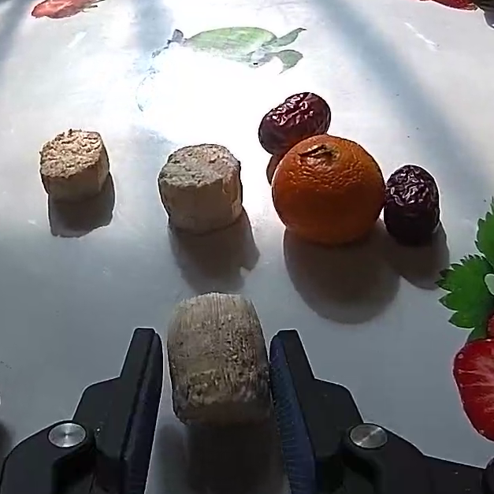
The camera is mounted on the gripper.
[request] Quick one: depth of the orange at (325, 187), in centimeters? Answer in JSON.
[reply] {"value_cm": 13.7}
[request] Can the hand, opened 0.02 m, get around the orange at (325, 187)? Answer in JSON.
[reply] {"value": false}
